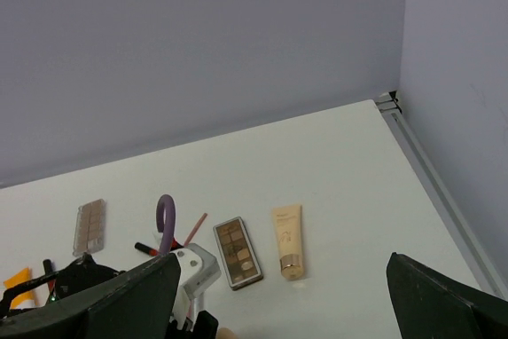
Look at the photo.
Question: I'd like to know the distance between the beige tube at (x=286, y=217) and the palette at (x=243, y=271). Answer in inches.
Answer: 4 inches

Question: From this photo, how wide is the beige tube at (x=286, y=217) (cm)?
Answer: 3 centimeters

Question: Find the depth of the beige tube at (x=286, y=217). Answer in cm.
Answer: 57 centimeters

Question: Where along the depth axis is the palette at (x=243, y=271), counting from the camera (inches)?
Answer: 21 inches

